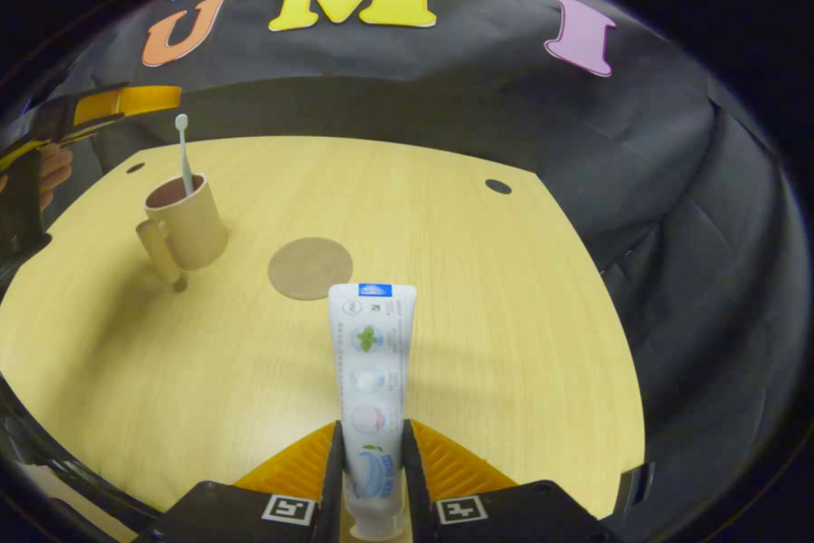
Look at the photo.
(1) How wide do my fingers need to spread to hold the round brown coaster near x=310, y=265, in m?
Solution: 0.094 m
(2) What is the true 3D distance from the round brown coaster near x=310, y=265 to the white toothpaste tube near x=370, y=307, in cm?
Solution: 21.0 cm
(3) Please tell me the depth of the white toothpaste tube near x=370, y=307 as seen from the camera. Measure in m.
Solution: 0.119 m
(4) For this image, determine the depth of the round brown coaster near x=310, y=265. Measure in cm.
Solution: 31.1 cm
